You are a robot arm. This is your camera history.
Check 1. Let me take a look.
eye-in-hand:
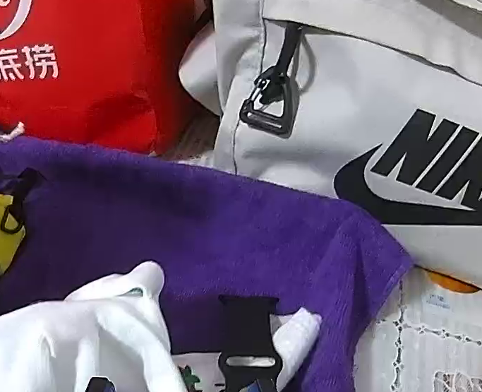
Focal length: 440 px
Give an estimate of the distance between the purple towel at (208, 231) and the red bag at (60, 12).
Roughly 0.177 meters.

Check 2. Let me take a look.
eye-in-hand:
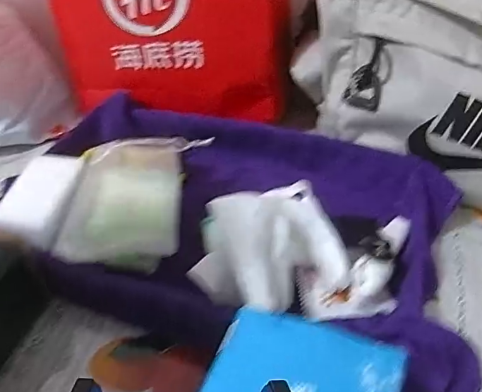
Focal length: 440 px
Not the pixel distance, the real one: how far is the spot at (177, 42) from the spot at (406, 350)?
Close to 0.331 meters.

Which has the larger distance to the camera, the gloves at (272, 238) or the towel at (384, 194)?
The towel sits farther back.

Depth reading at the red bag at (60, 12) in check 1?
Roughly 0.255 meters.

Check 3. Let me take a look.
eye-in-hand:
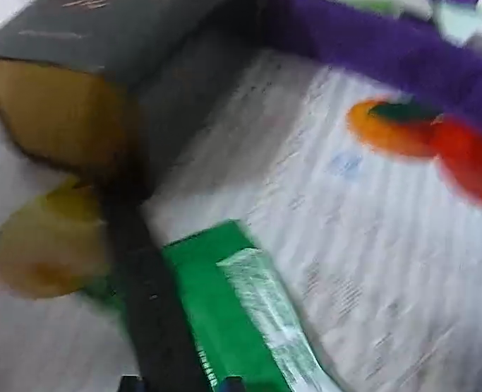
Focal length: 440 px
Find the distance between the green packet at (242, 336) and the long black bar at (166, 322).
Just about 0.024 meters.

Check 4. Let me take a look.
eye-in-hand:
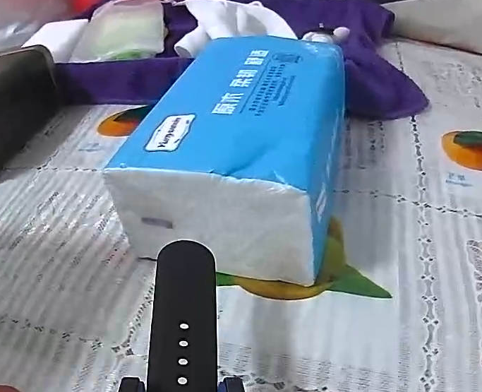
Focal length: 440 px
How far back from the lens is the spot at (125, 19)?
Estimated at 0.376 meters.

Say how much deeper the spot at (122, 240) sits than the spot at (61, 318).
Around 0.038 meters deeper.

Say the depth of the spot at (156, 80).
Its depth is about 0.325 meters.

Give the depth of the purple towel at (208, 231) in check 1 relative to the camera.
About 0.269 meters from the camera.

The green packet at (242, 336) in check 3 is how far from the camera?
Around 0.131 meters.

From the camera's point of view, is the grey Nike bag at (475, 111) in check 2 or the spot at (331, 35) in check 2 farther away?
The spot at (331, 35) in check 2 is more distant.

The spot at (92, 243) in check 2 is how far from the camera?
The depth is 0.282 meters.

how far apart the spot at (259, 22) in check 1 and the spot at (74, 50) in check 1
Looks like 0.125 meters.

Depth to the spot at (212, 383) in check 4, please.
About 0.112 meters from the camera.

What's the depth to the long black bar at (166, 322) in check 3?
It's 0.130 meters away.

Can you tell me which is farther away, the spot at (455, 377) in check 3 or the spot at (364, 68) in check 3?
The spot at (364, 68) in check 3 is farther.

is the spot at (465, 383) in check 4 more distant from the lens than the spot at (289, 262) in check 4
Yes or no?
no

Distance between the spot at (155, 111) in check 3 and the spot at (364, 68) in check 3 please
Around 0.121 meters, point to point.

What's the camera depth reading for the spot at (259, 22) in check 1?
0.244 meters from the camera.

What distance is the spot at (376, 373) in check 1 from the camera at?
Around 0.205 meters.

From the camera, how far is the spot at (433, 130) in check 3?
Its depth is about 0.196 meters.

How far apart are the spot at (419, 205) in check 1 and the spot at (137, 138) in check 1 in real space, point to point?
Just about 0.201 meters.

